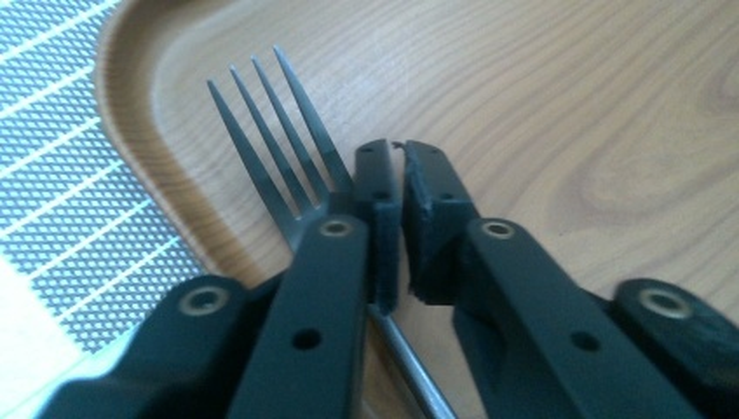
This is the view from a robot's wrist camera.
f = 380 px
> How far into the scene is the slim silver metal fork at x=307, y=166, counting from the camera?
Approx. 0.106 m.
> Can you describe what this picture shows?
A dark robot gripper is held over a metal fork lying on a brown wood-grain tray, with a patterned woven-looking surface to the left.
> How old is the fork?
I can't tell its age from the photo.
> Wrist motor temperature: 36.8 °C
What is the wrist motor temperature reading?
36.8 °C
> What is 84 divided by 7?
84 divided by 7 is 12.
